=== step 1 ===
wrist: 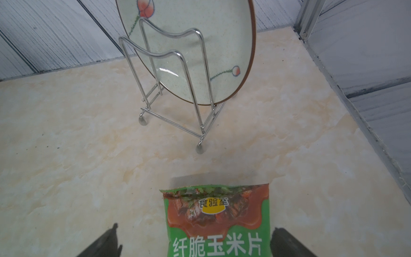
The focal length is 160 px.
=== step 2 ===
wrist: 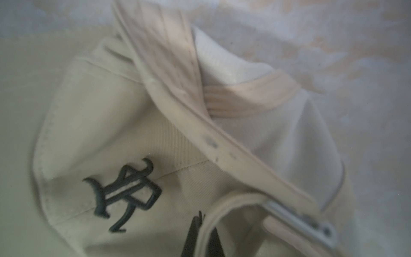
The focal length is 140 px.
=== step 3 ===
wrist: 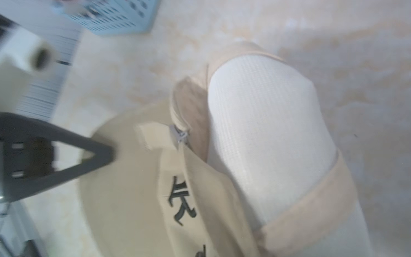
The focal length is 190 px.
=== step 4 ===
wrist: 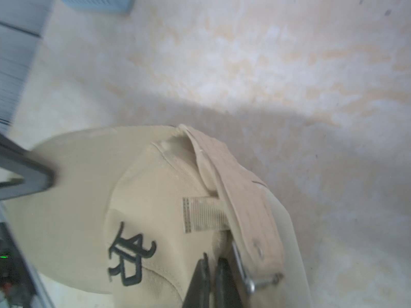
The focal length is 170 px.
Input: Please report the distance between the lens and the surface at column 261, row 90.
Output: 6.8 inches
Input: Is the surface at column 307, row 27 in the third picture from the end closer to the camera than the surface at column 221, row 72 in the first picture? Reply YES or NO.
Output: YES
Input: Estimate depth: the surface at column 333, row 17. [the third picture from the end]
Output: 3.8 inches
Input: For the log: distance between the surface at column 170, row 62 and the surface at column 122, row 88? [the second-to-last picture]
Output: 4.3 inches
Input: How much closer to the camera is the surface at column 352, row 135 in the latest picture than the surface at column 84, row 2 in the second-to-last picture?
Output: 6.5 inches
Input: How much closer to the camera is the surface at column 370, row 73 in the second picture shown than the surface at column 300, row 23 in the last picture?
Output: 2.9 inches
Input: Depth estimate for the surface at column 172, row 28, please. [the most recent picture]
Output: 9.5 inches
